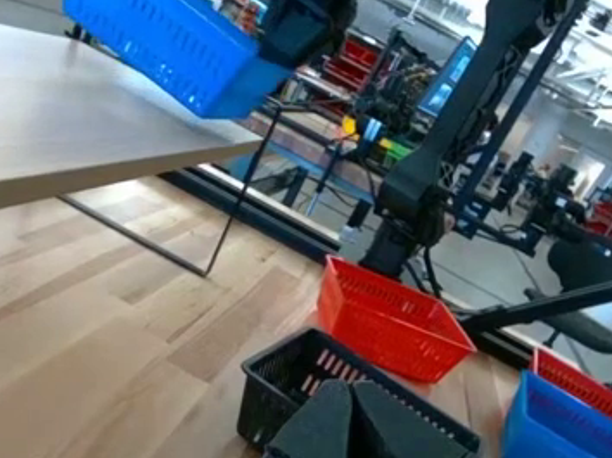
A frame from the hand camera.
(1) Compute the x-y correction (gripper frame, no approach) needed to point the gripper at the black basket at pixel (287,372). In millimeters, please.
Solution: Left by 27 mm and down by 133 mm.
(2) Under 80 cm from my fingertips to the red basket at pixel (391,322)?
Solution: Yes.
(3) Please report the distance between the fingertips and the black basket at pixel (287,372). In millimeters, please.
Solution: 317 mm.
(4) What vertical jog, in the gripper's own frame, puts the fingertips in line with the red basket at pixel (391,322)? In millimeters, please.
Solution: Down by 140 mm.
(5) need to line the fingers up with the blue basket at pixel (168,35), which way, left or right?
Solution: Left.
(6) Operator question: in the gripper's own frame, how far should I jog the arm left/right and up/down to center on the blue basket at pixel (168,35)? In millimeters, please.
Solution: Left by 113 mm and up by 106 mm.
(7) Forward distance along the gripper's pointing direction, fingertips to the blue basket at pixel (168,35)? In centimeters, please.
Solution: 35.3 cm.
